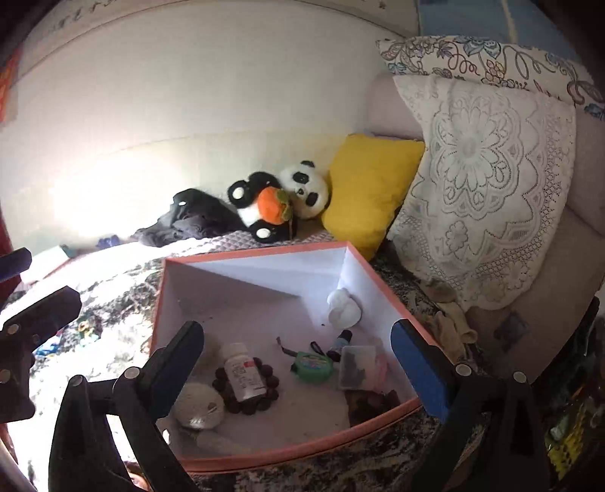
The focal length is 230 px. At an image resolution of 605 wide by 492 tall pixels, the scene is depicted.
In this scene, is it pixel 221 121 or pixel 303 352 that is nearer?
pixel 303 352

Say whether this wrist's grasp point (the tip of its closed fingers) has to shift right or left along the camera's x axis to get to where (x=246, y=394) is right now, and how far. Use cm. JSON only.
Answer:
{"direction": "left", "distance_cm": 6.7}

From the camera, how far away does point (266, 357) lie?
34.6 cm

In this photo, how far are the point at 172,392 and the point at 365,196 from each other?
0.60m

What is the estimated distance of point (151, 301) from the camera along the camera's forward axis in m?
0.43

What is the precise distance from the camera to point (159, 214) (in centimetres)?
69.0

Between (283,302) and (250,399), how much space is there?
212 millimetres

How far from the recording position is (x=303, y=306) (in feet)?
1.46

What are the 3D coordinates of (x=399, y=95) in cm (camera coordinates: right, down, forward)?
(31.1, -49.3, 53.6)

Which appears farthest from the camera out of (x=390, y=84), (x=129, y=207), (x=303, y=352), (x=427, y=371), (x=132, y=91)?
(x=129, y=207)

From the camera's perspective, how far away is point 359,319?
0.39 metres

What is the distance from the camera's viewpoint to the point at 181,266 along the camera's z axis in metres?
0.35

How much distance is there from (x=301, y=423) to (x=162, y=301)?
0.830ft

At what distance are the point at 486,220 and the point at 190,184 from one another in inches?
32.74

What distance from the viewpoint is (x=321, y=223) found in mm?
748

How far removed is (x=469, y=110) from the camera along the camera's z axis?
0.33m

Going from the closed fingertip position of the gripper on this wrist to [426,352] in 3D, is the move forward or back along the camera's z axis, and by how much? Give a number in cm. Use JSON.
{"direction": "back", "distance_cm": 5.3}

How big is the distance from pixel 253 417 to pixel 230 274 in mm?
234

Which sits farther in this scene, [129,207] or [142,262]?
[129,207]

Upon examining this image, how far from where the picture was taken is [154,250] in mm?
596

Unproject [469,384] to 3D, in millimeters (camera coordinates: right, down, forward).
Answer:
(58, 43, 54)

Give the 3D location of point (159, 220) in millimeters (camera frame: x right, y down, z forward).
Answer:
(-457, -119, 668)

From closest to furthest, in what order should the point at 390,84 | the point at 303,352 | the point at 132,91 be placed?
the point at 303,352
the point at 132,91
the point at 390,84

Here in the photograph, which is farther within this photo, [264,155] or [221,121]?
[264,155]

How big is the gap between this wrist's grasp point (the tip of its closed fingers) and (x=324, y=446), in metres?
0.14

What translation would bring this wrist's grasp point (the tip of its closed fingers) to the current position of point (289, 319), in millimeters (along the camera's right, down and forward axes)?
(-16, 79, 287)

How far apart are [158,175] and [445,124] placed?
0.83 m
